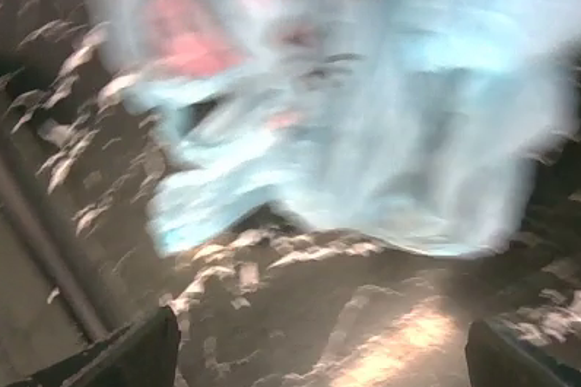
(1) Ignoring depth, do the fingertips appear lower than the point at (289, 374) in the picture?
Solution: no
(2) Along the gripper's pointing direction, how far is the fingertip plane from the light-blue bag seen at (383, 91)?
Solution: 13.6 cm
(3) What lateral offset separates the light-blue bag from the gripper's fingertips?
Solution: right 2.9 cm
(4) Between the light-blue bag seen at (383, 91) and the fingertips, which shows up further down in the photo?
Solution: the fingertips
